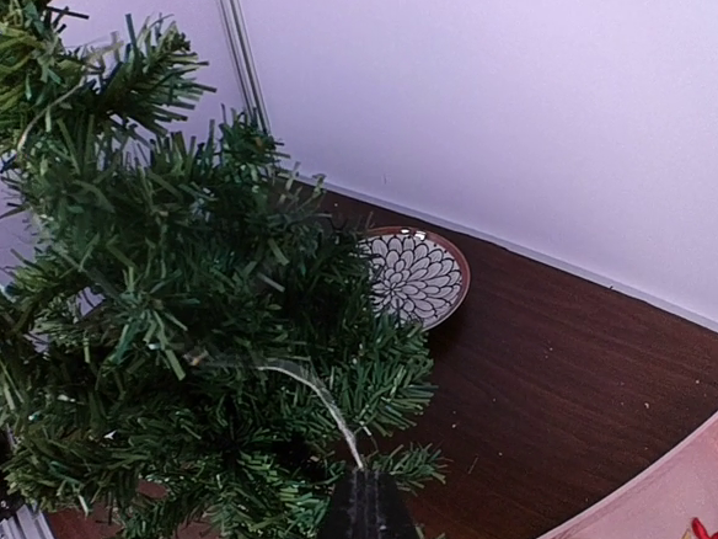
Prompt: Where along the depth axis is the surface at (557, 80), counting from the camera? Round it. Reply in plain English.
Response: The surface at (557, 80) is at a depth of 0.43 m.

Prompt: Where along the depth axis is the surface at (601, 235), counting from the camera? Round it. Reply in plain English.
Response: The surface at (601, 235) is at a depth of 0.51 m.

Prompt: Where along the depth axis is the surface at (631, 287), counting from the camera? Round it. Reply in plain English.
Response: The surface at (631, 287) is at a depth of 0.51 m.

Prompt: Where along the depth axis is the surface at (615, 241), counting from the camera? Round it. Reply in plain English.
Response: The surface at (615, 241) is at a depth of 0.50 m.

